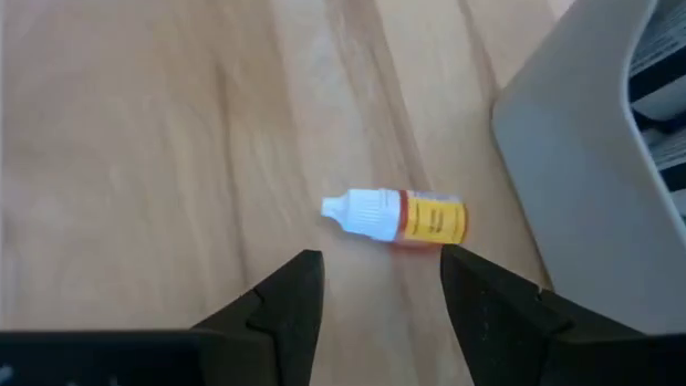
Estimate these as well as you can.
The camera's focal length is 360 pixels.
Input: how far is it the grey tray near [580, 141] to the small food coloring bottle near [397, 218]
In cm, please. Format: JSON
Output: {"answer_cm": 6}
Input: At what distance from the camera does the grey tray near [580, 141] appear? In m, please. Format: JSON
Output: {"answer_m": 0.10}
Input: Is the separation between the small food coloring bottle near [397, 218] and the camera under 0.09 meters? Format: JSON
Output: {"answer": false}
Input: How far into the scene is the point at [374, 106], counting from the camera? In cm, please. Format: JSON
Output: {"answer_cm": 14}
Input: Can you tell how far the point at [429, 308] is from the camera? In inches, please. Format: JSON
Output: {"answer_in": 5}
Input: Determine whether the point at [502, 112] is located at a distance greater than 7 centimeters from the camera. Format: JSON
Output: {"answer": true}
